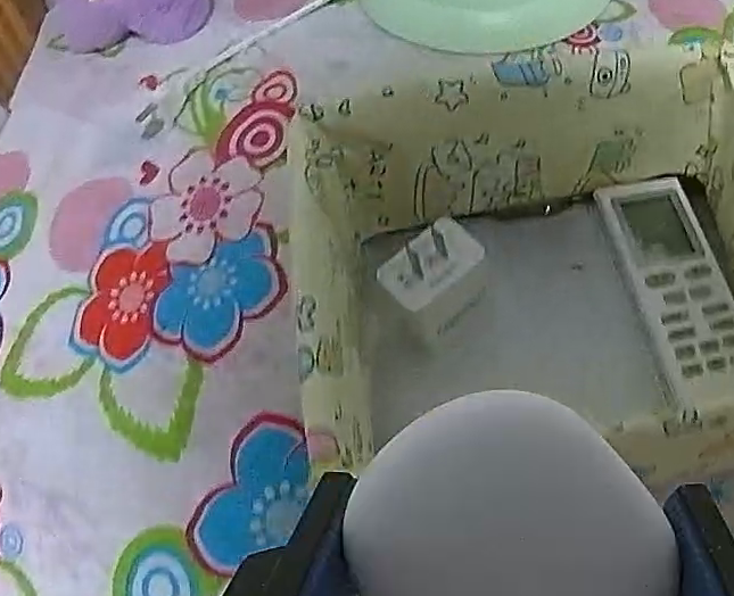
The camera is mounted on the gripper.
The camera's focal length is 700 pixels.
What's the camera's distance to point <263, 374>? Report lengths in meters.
0.322 meters
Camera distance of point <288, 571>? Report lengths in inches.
3.5 inches
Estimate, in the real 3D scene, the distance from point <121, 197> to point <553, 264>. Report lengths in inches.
9.8 inches
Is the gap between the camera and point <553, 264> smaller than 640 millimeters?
Yes
